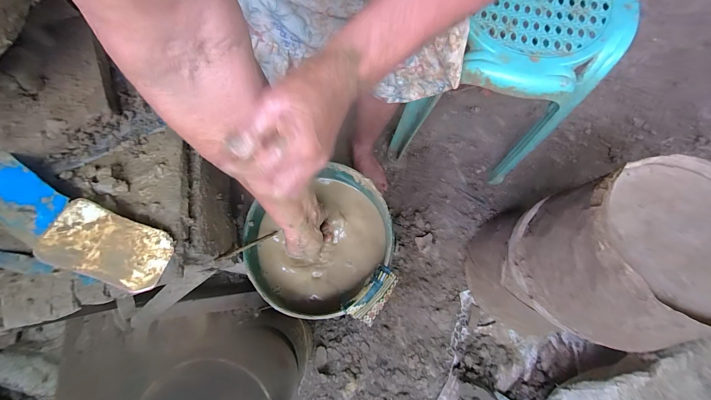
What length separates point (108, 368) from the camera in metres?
0.698

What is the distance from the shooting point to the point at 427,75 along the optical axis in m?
0.516

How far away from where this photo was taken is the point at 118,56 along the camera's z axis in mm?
192

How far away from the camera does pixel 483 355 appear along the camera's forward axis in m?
0.728

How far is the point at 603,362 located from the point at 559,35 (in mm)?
721

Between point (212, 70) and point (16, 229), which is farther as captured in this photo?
point (16, 229)

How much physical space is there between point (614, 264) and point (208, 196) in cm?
47.6

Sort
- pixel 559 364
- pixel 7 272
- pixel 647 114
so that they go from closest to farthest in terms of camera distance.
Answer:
pixel 7 272 → pixel 559 364 → pixel 647 114

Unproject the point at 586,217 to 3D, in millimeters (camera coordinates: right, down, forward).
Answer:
(290, 22, 379)

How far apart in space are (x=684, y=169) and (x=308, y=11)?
543 mm

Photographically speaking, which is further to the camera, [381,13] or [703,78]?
[703,78]

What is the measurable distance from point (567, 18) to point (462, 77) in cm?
18.4

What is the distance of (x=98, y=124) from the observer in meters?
0.354

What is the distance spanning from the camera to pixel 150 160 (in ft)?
1.141

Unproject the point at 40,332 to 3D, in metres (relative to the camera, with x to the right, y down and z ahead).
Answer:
(-0.785, 0.331, 0.751)

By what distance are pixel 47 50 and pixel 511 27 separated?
63.1cm

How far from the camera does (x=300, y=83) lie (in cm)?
22.6

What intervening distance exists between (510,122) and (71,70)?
96.3 cm

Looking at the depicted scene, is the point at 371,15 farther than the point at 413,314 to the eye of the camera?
No

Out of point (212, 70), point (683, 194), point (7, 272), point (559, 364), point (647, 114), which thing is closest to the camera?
point (212, 70)

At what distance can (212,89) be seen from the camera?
22.3cm

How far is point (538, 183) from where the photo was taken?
841 mm

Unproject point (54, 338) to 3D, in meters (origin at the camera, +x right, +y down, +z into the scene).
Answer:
(-0.752, 0.345, 0.753)
